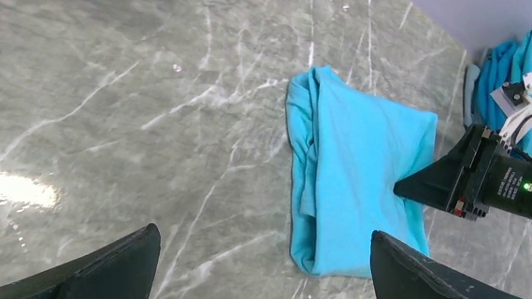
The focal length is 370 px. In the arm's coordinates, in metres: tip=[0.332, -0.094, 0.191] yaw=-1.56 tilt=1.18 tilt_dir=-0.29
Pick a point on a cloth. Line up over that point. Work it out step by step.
Cloth: at (357, 142)
Going straight down, the gripper lands at: (142, 249)
Offset right in the picture ≈ 0.208 m
Offset up in the picture ≈ 0.123 m
Picture right, in the arm's axes = (cos(yaw), sin(yaw)) = (cos(-1.56), sin(-1.56)) = (0.011, -1.000)
Picture up, in the arm's axes = (-sin(yaw), cos(yaw)) = (1.000, 0.011)
Move = offset right × picture right + offset up × picture up = 0.208 × (0.011, -1.000) + 0.123 × (1.000, 0.011) = (0.125, -0.207) m
Target = tip + move = (0.332, -0.094) + (0.125, -0.207) = (0.457, -0.301) m
Length of the move = √(0.125² + (-0.207)²) = 0.242 m
Lined up to begin with (within 0.02 m)? 0.242 ≥ 0.02, so no
